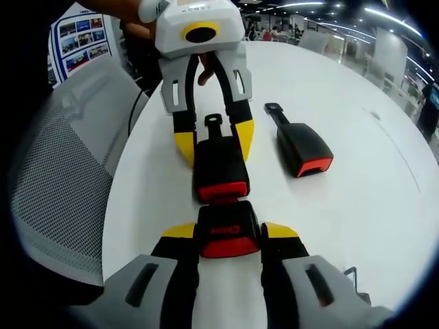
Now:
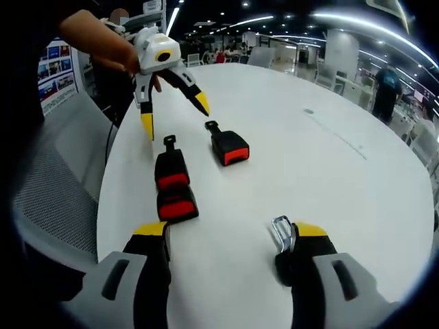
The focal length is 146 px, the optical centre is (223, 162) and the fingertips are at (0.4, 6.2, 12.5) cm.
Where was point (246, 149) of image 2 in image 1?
[330, 160]
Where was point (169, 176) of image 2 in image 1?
[220, 184]
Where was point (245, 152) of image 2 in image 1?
[327, 163]
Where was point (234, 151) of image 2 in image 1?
[316, 160]
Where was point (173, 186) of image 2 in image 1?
[224, 201]
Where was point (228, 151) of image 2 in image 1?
[308, 160]
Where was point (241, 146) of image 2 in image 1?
[325, 155]
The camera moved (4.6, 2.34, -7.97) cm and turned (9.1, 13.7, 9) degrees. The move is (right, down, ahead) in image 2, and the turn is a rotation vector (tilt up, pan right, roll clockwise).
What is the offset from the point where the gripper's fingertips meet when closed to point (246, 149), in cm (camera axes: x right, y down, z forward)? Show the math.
Same point in image 1: (330, 160)
Lens distortion: too large to triangulate
Estimated depth ≈ 23.3 cm
Right of the camera = (x - centre x) × depth / focal length = (246 - 223) × 23.3 / 146 = 3.7 cm
Down from the camera = (y - centre y) × depth / focal length = (149 - 162) × 23.3 / 146 = -2.1 cm
Offset = (right, down, depth) - fingertips = (3.7, -2.1, 23.3) - (0.4, 6.2, 12.5) = (3.3, -8.3, 10.8) cm
Is that point where the fingertips would close? no
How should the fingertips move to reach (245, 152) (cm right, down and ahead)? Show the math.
Same point in image 1: (327, 163)
Lens distortion: too large to triangulate
Estimated depth ≈ 23.4 cm
Right of the camera = (x - centre x) × depth / focal length = (245 - 223) × 23.4 / 146 = 3.5 cm
Down from the camera = (y - centre y) × depth / focal length = (152 - 162) × 23.4 / 146 = -1.6 cm
Offset = (right, down, depth) - fingertips = (3.5, -1.6, 23.4) - (0.4, 6.2, 12.5) = (3.1, -7.8, 10.9) cm
Is that point where the fingertips would close? no
